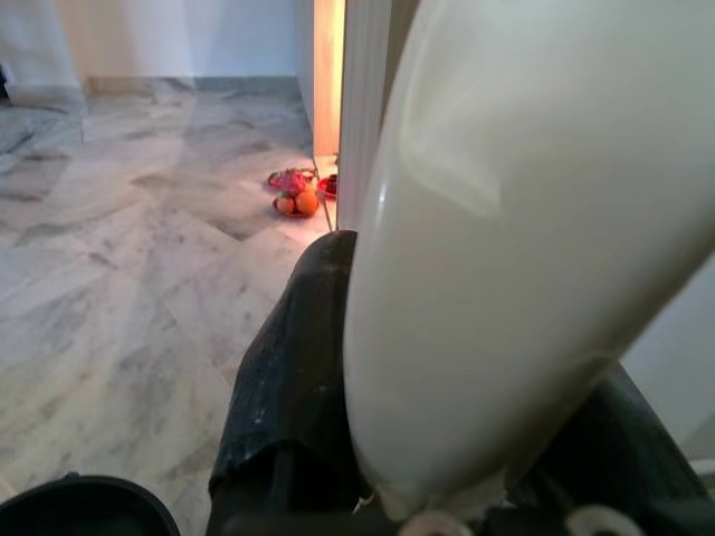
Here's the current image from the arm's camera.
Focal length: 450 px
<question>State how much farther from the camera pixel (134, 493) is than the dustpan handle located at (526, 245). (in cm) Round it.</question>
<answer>47 cm.</answer>
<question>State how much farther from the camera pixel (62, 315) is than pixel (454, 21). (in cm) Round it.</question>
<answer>102 cm.</answer>
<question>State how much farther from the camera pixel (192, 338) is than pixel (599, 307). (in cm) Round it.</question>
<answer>98 cm.</answer>
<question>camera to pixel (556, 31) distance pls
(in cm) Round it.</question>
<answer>6 cm.</answer>
